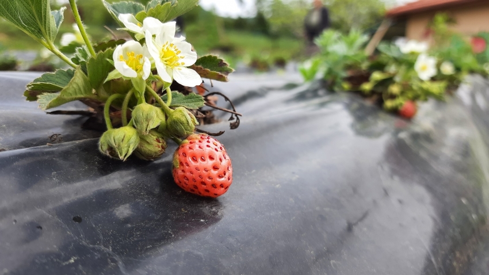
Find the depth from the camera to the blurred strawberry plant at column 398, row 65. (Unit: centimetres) 51.7cm
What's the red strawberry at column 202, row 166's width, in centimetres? 2.7cm
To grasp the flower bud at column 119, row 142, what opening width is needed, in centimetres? 1.8cm
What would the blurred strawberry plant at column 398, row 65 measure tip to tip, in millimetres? 261mm
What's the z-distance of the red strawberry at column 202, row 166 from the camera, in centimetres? 16.9cm
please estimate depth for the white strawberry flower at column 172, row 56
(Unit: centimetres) 16.6cm
